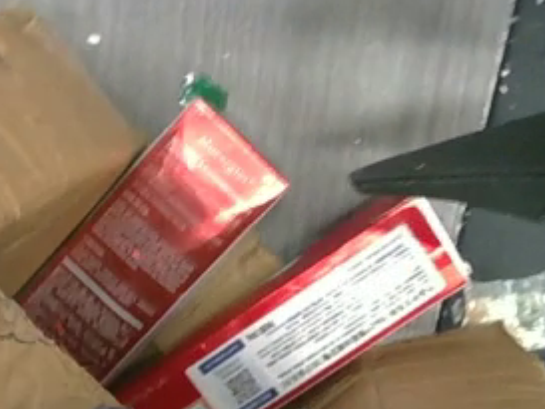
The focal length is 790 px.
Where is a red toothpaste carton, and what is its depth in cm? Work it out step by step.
Position in the image: (384, 264)
Edge pixels: (264, 287), (325, 378)
Size in pixels = sqrt((325 - 264)**2 + (378 - 287)**2) = 110 px
Real size ~ 5.0 cm
Depth = focal length * real size / size in pixels = 790 * 5.0 / 110 = 35.9 cm
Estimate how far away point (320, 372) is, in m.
0.358
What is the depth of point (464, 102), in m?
0.368
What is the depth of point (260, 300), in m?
0.352
